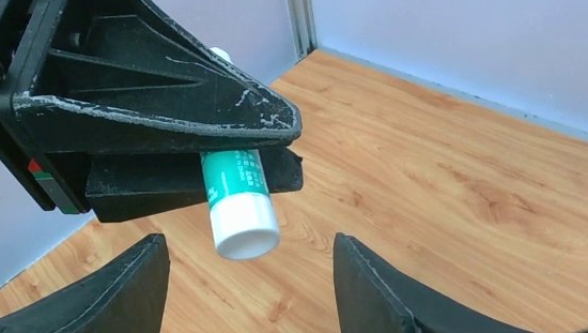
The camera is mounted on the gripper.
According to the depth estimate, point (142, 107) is 14.5 cm from the camera.
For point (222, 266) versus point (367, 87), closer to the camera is point (222, 266).
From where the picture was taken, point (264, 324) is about 50.0 cm away.
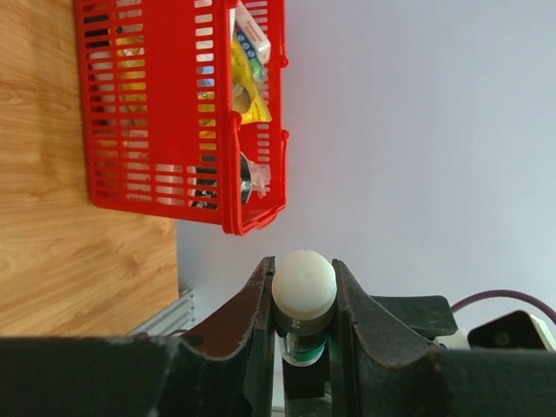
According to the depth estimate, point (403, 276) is 80.8 cm from the camera.
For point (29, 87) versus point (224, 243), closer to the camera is point (29, 87).
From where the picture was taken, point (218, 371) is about 4.3 cm away.
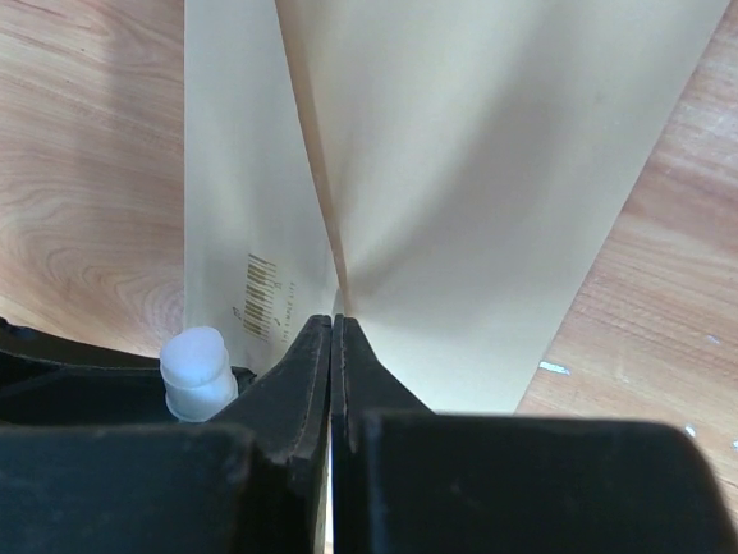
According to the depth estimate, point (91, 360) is 13.9 cm from the camera.
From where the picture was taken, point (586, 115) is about 11.7 cm away.
